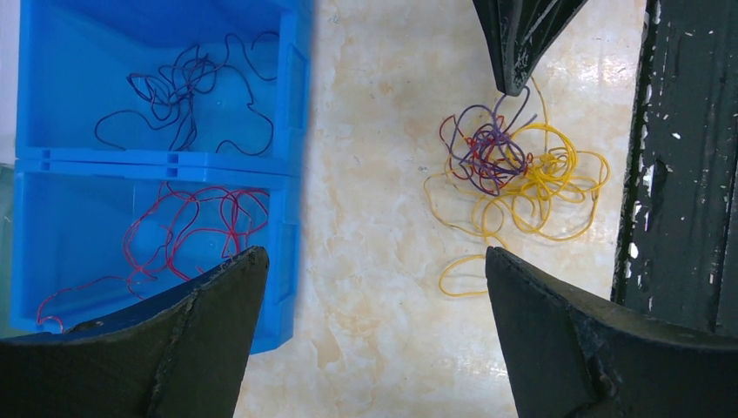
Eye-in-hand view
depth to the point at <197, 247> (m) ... 0.410
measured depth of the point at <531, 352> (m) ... 0.104
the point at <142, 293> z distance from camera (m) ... 0.409
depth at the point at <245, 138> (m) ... 0.389
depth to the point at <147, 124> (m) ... 0.402
